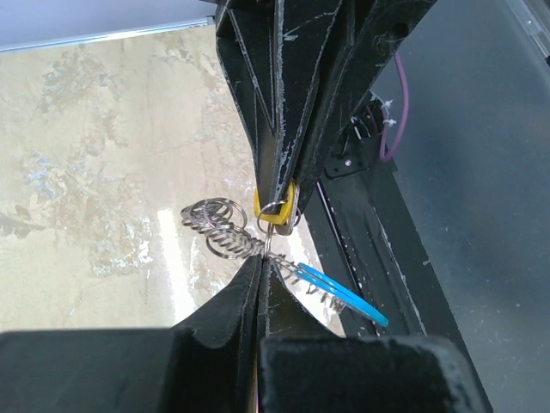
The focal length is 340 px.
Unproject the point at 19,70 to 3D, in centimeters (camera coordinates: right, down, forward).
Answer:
(-40.6, -21.5, 51.5)

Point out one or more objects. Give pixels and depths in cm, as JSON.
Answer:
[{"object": "key", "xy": [284, 217], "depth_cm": 13.8}]

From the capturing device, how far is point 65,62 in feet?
1.738

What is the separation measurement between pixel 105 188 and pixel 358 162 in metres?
0.373

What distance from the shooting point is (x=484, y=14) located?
0.663 metres

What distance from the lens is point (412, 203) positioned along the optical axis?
0.506 metres

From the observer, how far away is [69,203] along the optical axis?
0.457m

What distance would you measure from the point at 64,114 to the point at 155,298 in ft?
1.031

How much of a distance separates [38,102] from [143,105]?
0.154 m

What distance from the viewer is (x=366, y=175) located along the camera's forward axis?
51.3cm

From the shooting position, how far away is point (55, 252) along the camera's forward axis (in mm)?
434

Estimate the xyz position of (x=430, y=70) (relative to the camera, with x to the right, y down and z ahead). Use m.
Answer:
(0.271, -0.250, 0.598)

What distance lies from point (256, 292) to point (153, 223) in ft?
1.300

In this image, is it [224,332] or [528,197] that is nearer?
[224,332]

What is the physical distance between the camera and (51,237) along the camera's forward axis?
0.439 meters

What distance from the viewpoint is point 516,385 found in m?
0.435

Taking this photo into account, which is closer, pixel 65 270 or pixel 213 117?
pixel 65 270

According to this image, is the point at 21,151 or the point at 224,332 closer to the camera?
the point at 224,332
